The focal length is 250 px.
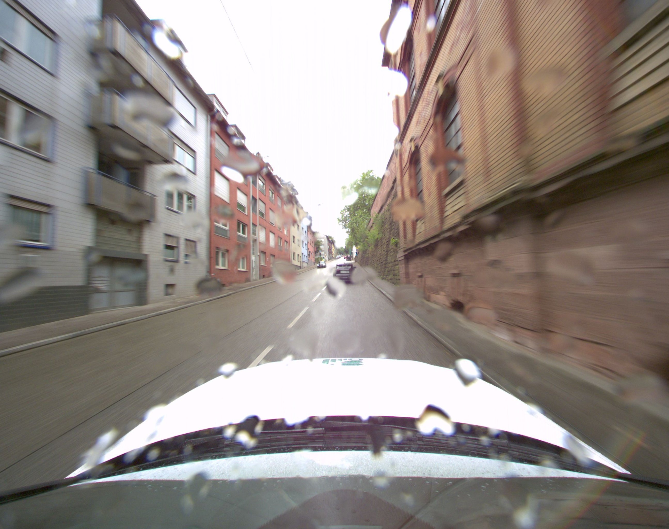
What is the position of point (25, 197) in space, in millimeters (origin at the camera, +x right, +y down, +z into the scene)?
(-8868, -1823, 7076)

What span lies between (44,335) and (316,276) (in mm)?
23927

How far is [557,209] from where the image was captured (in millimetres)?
3596

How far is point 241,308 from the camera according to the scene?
9.80 m

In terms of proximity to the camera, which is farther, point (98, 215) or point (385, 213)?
point (385, 213)

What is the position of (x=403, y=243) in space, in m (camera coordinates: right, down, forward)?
(3.18, -0.93, 12.44)

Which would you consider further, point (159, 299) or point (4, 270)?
point (159, 299)

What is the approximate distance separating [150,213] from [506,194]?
13395 millimetres

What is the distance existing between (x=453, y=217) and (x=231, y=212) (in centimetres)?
1746

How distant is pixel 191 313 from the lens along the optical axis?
9.32m

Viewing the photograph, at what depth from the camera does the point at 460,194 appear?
6.80 metres

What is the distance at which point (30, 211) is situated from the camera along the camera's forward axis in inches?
286

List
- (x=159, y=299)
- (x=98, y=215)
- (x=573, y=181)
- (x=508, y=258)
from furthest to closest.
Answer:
(x=159, y=299) → (x=98, y=215) → (x=508, y=258) → (x=573, y=181)

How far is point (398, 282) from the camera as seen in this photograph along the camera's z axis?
591 inches

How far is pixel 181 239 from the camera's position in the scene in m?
13.6

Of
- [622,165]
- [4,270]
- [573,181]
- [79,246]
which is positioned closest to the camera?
[622,165]

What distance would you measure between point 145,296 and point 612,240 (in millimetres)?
14429

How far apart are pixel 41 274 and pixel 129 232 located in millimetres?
3803

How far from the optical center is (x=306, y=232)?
184 ft

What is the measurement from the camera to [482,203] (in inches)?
177

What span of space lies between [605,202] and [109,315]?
12832mm

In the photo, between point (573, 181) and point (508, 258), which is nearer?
point (573, 181)

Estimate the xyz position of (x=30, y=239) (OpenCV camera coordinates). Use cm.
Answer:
(-901, -67, 731)
